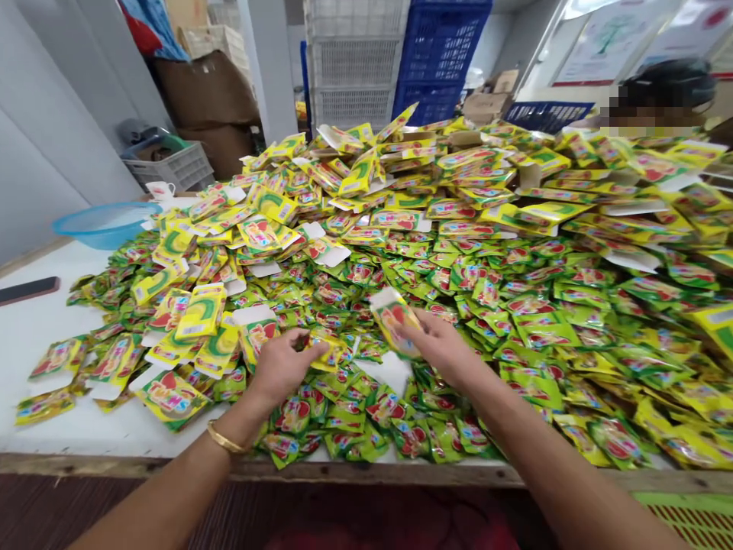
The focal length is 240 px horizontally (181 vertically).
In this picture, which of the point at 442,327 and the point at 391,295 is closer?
the point at 442,327

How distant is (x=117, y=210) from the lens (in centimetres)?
78.3

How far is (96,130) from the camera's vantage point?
1.07 meters

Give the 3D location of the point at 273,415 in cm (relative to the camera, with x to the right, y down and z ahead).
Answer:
(-13.0, 25.8, 31.3)

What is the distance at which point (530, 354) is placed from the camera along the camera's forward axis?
1.213 ft

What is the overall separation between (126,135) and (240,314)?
1.93 m

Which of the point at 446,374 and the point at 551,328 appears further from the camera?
the point at 551,328

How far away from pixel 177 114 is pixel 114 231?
2018 millimetres

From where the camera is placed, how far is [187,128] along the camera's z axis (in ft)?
5.54

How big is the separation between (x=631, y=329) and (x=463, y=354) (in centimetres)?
32.9

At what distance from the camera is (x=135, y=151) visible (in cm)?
127.0

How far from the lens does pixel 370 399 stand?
34.6 cm

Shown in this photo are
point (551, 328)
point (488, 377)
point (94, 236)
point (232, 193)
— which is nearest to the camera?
point (488, 377)

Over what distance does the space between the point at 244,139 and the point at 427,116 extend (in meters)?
1.68

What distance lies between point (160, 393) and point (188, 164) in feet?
6.40

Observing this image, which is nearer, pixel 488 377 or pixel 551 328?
pixel 488 377

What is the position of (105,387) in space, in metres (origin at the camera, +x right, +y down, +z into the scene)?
(-0.392, 0.226, 0.298)

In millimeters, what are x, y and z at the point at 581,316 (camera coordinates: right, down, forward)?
(285, 75, 380)

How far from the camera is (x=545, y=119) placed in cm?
241.1

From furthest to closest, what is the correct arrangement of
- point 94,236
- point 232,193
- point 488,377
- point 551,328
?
1. point 94,236
2. point 232,193
3. point 551,328
4. point 488,377

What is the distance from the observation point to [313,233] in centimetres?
44.8

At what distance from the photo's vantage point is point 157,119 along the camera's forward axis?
1.41 metres

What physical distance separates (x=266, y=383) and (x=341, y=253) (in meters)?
0.29
